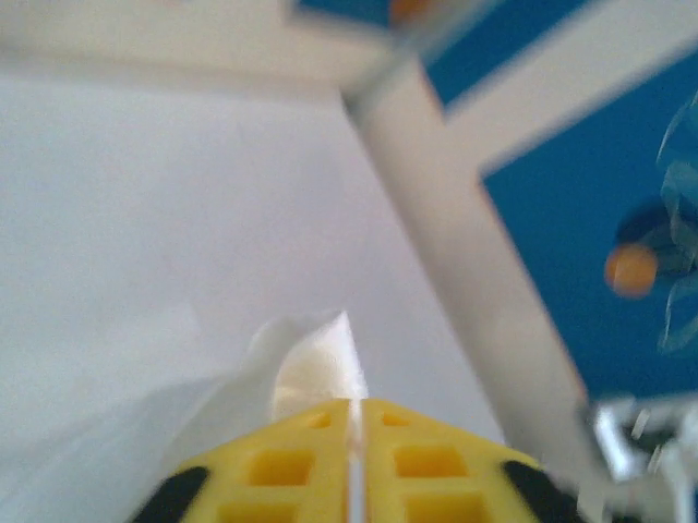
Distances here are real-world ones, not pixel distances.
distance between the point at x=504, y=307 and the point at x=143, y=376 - 0.56 m.
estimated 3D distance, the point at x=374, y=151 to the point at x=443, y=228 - 0.19 m.
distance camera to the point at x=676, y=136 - 0.53 m.
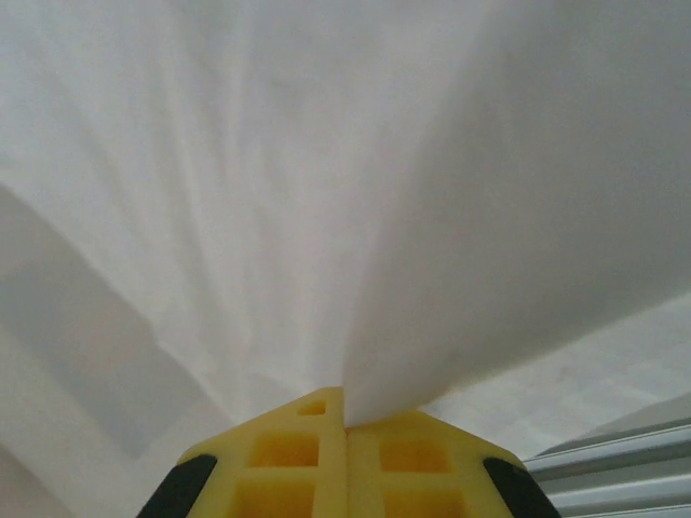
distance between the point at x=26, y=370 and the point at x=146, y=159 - 0.35 m.
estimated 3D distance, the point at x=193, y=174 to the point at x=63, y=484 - 0.59 m.
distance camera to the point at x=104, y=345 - 0.35 m.
